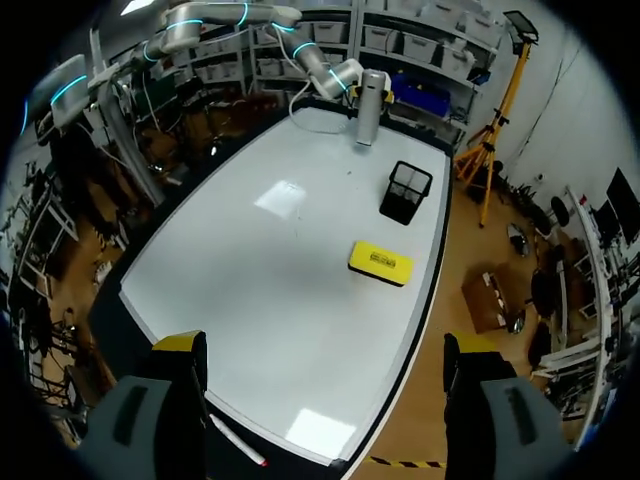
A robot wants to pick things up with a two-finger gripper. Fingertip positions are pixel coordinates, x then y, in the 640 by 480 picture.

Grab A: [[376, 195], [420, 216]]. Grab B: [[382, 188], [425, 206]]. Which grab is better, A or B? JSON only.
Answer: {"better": "B", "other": "misses"}

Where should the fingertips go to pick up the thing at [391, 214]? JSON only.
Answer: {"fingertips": [[386, 179], [427, 199]]}

